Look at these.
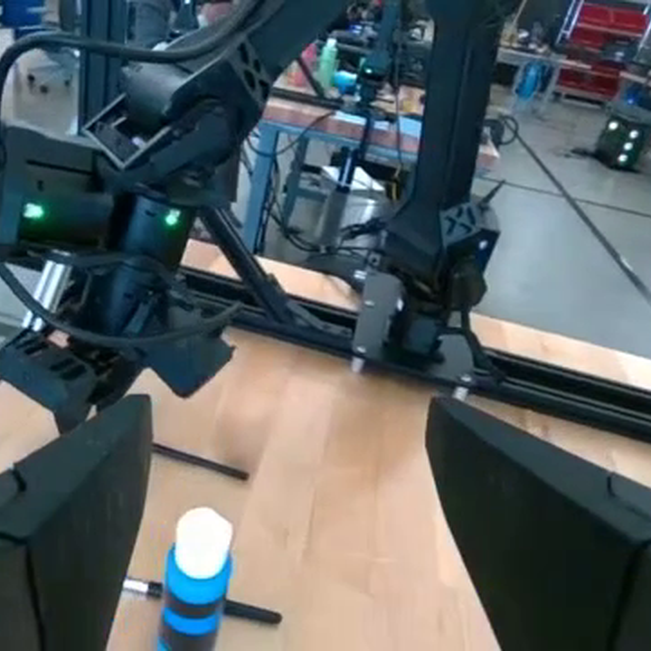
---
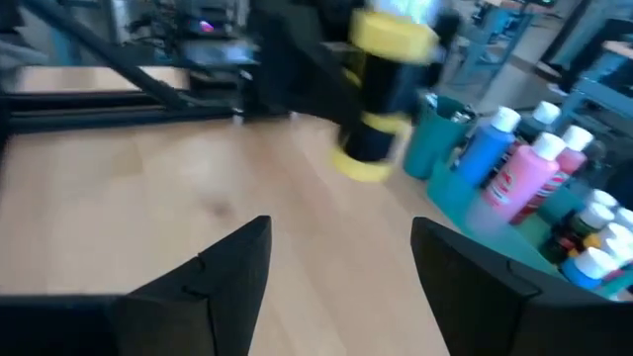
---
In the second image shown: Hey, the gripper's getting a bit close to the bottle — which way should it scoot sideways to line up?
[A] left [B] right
B
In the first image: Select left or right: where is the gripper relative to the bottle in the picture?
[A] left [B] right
B
